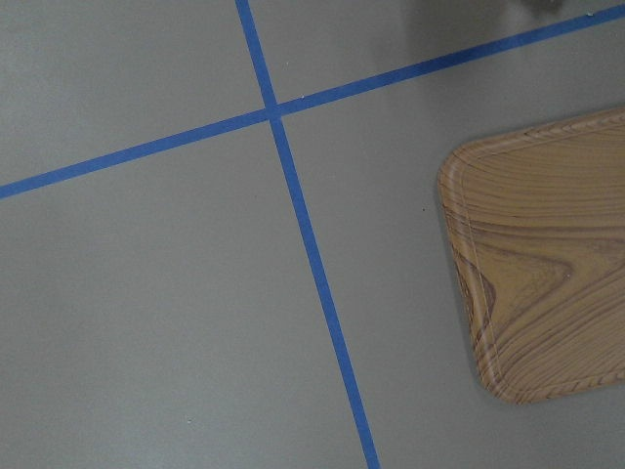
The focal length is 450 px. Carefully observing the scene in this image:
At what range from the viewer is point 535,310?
363mm

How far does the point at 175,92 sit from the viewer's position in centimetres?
37.0

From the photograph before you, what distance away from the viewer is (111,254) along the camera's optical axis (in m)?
0.381

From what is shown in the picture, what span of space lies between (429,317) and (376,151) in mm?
144

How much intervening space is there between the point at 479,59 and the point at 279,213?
0.667ft

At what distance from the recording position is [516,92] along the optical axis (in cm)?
36.5

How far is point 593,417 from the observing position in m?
0.384

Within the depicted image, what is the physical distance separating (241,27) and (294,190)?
0.137m

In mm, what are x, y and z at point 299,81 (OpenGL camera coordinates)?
(-11, 126, -368)

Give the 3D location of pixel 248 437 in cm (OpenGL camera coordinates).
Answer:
(-5.5, -17.3, -39.1)

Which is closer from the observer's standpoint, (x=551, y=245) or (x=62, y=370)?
(x=551, y=245)

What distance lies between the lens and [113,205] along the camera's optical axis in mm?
378

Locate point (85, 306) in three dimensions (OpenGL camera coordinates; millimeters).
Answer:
(-193, -59, -385)

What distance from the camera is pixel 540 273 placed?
36.1 centimetres

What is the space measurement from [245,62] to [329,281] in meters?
0.193

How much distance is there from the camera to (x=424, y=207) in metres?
0.373

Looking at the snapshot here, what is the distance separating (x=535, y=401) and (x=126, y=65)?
1.422 feet

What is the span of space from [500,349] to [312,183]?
8.01 inches

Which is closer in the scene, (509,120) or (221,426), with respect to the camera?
(509,120)

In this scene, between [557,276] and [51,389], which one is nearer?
[557,276]

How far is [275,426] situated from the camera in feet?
1.280
